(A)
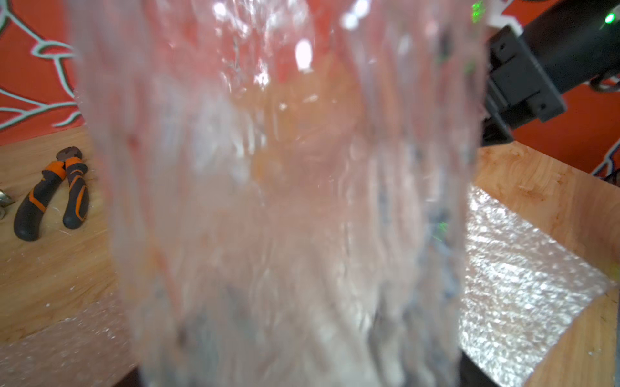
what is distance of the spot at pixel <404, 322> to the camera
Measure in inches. I'd say 6.1 in.
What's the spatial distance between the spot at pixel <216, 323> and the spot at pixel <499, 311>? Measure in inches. Roughly 11.1 in.
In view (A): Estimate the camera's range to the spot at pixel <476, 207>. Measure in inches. Depth: 13.0 in.
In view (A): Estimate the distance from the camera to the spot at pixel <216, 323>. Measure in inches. Approximately 6.2 in.
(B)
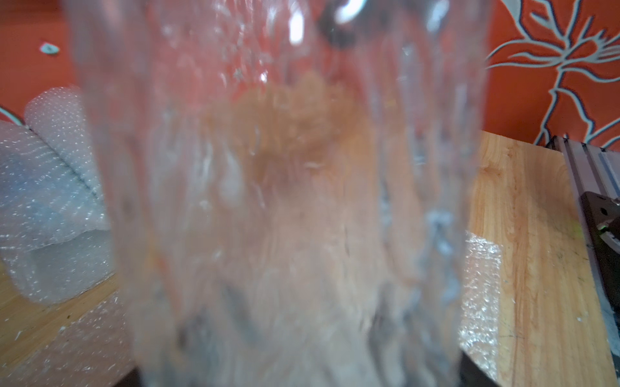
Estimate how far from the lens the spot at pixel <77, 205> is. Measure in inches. That's 8.0 in.
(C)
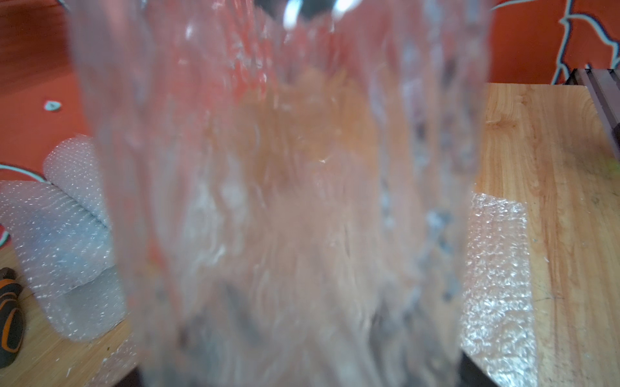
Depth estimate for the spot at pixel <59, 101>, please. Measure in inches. Somewhere near 14.3 in.
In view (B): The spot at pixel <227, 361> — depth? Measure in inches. 2.7 in from the camera.
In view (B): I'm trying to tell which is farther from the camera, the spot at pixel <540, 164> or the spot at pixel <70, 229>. The farther one is the spot at pixel <540, 164>.
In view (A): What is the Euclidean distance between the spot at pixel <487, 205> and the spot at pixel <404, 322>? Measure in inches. Around 10.9 in.
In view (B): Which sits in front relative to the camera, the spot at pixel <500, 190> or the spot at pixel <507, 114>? The spot at pixel <500, 190> is nearer.
